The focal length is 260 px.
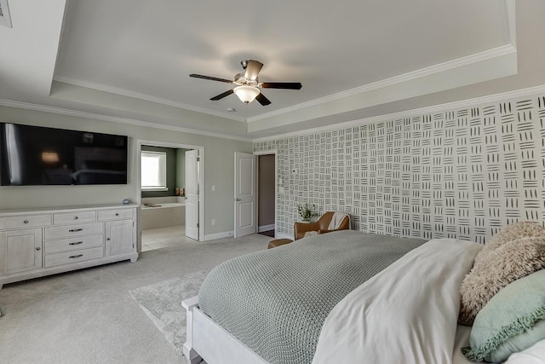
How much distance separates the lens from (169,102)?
4285 millimetres

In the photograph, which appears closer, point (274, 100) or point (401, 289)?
point (401, 289)

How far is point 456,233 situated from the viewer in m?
3.49

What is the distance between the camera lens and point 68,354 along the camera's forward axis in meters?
1.96

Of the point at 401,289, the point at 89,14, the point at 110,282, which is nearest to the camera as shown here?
the point at 401,289

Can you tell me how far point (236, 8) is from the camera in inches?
81.0

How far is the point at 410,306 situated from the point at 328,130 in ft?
13.5

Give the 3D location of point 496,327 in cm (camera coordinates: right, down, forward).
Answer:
(77, 50, 89)

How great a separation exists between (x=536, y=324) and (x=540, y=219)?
308 centimetres

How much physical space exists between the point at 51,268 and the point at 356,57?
4.63m

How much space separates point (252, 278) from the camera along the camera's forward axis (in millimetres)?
1543

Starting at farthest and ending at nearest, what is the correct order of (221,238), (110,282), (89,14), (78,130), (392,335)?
(221,238)
(78,130)
(110,282)
(89,14)
(392,335)

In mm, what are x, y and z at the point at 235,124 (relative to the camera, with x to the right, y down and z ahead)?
(-767, -1181, 5324)

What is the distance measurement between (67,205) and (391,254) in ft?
14.6

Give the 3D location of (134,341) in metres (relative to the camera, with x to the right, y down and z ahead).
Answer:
(-1.14, 1.31, 2.12)

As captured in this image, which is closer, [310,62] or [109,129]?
[310,62]

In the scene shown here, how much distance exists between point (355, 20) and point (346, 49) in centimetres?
46

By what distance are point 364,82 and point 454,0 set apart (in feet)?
5.03

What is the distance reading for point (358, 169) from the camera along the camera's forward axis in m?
4.44

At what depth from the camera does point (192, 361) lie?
6.05 ft

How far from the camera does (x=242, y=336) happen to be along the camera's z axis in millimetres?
1426

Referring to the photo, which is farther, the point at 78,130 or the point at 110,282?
the point at 78,130

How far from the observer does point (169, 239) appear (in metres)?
5.64
